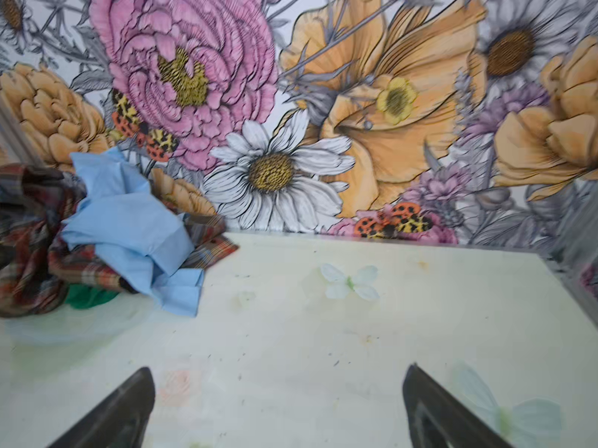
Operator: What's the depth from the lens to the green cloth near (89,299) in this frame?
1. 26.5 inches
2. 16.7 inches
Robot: 2.
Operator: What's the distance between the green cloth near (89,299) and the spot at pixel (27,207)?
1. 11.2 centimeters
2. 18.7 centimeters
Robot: 2.
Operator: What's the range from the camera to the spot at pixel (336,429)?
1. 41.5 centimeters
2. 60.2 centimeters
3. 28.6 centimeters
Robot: 3.
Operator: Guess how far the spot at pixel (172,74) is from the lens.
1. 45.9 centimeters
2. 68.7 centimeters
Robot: 1.
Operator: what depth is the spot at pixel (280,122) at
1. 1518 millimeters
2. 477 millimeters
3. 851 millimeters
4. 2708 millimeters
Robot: 2.
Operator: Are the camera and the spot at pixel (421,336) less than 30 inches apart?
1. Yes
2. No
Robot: 1.
